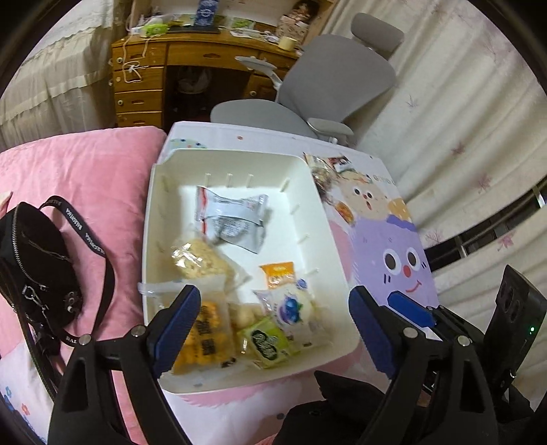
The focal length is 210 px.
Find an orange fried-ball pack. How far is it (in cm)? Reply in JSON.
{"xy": [202, 339], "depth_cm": 18.2}
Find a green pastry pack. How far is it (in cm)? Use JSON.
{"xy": [265, 344], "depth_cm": 21.9}
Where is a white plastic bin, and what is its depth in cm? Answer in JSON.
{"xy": [161, 219], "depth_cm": 29.2}
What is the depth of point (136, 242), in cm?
40.4
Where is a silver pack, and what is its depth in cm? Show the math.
Location: (232, 219)
Edges: (197, 216), (263, 224)
Span in the image = √((263 − 197)² + (224 − 216)²) = 66 px
Physical span ≈ 10.1 cm
Depth = focal length × physical span / span in the image = 210 × 10.1 / 66 = 32.1 cm
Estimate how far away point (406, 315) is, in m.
0.17
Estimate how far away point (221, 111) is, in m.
0.80
